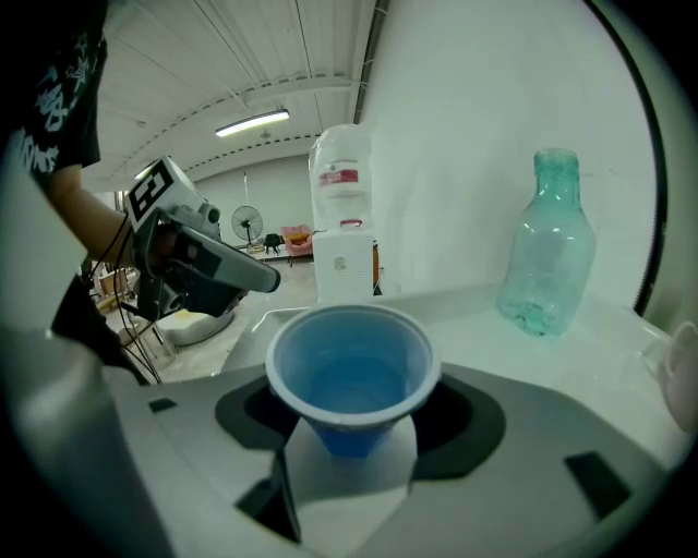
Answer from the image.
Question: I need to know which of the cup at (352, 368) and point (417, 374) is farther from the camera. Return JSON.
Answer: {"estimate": "cup at (352, 368)"}

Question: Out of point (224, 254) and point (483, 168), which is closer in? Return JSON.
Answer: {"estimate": "point (224, 254)"}

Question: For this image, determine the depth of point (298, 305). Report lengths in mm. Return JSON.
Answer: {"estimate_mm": 1910}

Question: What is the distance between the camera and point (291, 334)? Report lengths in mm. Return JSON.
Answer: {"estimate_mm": 91}

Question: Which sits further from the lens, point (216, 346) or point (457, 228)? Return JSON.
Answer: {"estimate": "point (216, 346)"}

